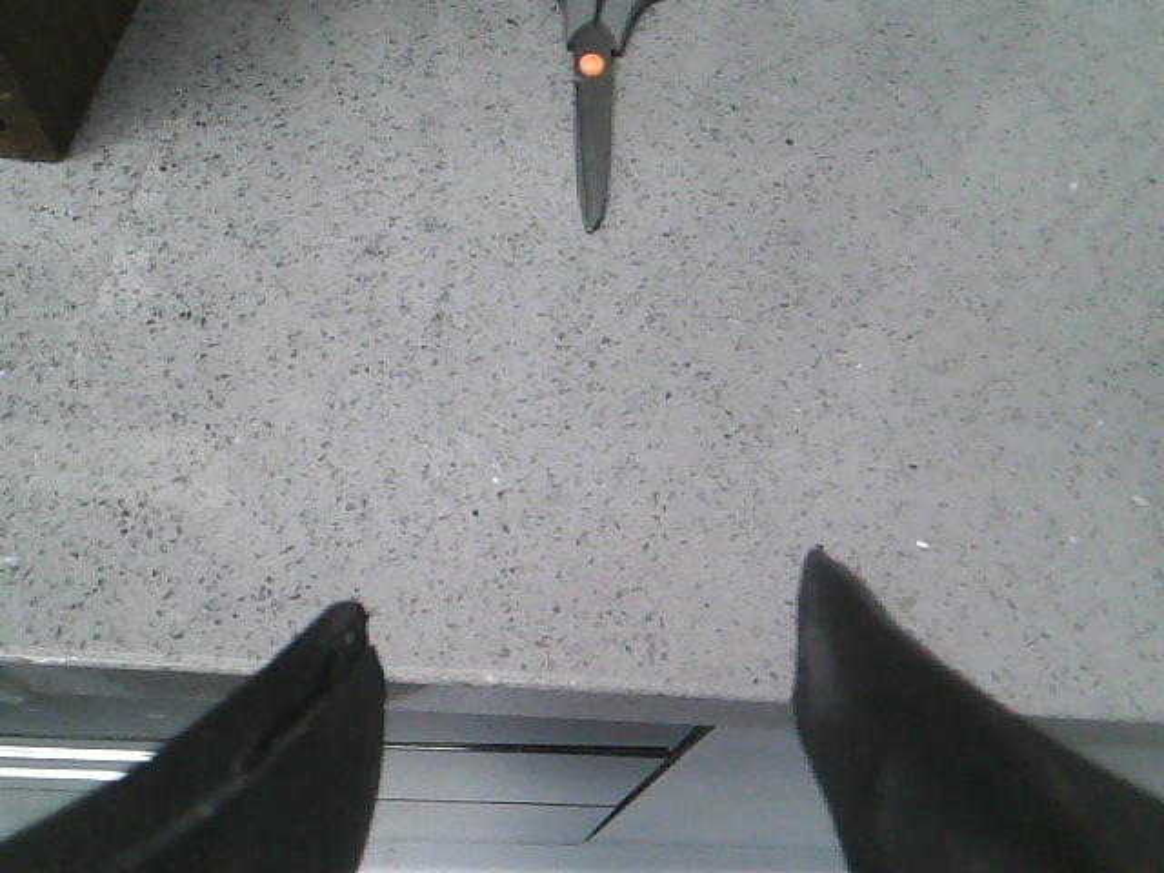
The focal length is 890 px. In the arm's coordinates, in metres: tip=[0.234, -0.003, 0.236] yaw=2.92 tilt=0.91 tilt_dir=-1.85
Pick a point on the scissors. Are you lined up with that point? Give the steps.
Scissors: at (601, 37)
Where the gripper would land if it went straight down: (564, 811)
Gap right in the picture ≈ 0.017 m
Gap up in the picture ≈ 0.286 m
Picture right, in the arm's axes = (cos(yaw), sin(yaw)) = (cos(2.92), sin(2.92)) = (-0.976, 0.220)
Picture up, in the arm's axes = (-sin(yaw), cos(yaw)) = (-0.220, -0.976)
Move = gap right × picture right + gap up × picture up = 0.017 × (-0.976, 0.220) + 0.286 × (-0.220, -0.976) = (-0.080, -0.275) m
New position = tip + move = (0.234, -0.003) + (-0.080, -0.275) = (0.154, -0.278) m
Distance to move = √((-0.080)² + (-0.275)²) = 0.286 m
Lined up (within 0.02 m)? 0.286 ≥ 0.02, so no
